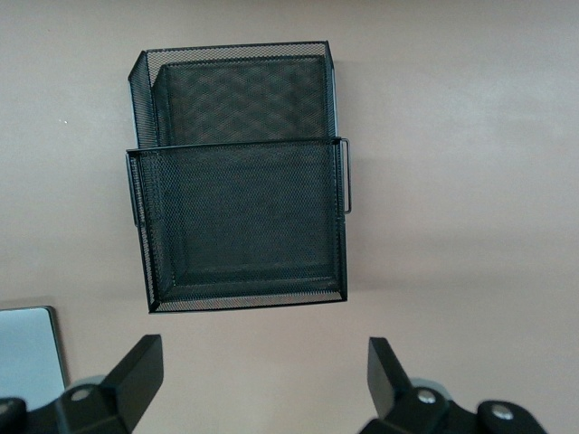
Query: How far ahead of your fingertips is the basket at pixel (238, 165), counting only the way the gripper faces? A rough figure will do. Reply in plain English.
Result: The basket at pixel (238, 165): 40cm.
Query: Sideways move to line up with the basket at pixel (238, 165), please. A rough figure will do. Reply in plain English.
Result: About 7cm to the left.
Query: vertical distance from gripper axis to the basket at pixel (238, 165) (end-effector frame)? A rough figure will do. Reply in plain English.
Result: Nudge it 10cm up.
